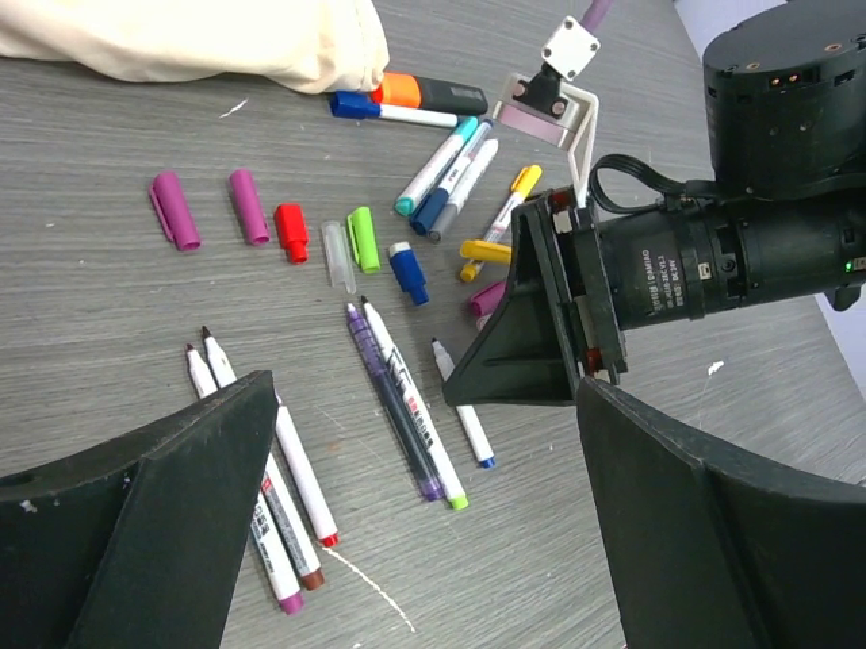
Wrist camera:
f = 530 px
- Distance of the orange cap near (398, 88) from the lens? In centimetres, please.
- Roughly 37.5 cm
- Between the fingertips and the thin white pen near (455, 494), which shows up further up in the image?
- The fingertips
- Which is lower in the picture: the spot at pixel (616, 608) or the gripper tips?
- The spot at pixel (616, 608)
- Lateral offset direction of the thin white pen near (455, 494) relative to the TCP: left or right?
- Right
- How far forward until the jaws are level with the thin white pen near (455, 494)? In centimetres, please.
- Roughly 3.3 cm
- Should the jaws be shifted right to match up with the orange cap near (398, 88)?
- No
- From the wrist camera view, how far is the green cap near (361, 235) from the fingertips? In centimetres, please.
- Roughly 19.2 cm
